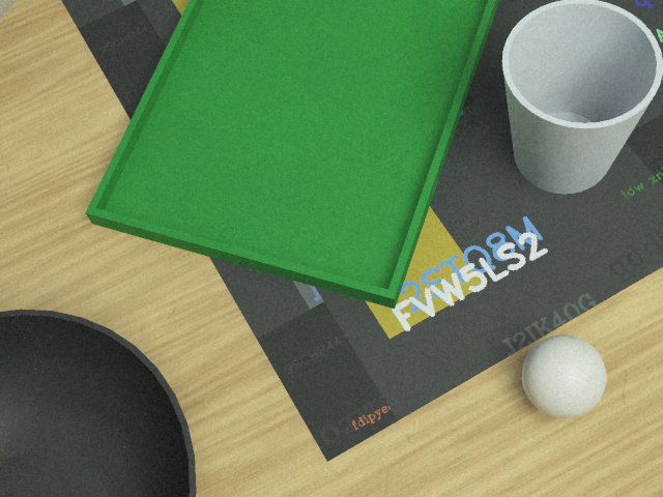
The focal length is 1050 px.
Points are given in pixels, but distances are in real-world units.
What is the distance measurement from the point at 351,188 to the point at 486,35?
127mm

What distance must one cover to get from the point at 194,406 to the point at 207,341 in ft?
0.117

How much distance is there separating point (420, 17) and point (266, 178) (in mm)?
139

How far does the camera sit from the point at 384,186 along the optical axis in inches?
22.77

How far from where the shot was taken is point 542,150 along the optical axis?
20.77 inches

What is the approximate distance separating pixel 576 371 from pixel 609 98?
0.523 feet

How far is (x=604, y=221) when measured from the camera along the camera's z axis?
561 millimetres

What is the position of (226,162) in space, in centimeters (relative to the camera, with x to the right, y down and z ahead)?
(-5.9, -4.9, 59.4)

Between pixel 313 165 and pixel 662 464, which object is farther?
pixel 313 165

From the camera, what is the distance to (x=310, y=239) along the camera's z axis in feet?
1.864

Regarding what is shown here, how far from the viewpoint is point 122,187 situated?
592 millimetres

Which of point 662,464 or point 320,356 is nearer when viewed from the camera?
point 662,464

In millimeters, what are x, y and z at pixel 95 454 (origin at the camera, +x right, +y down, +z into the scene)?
(-117, 102, 524)

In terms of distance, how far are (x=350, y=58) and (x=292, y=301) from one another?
6.15 inches

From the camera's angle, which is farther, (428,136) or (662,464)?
(428,136)

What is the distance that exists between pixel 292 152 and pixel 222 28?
0.329ft

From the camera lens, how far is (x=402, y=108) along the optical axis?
0.600 meters

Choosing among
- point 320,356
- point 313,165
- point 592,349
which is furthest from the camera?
point 313,165

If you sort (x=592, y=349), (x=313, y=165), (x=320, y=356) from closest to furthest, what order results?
(x=592, y=349) < (x=320, y=356) < (x=313, y=165)

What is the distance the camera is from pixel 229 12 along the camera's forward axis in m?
0.641

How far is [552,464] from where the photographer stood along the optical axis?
0.508 meters

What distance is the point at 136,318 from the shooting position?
0.561 metres

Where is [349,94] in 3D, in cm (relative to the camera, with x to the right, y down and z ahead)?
(1.0, -8.9, 60.7)
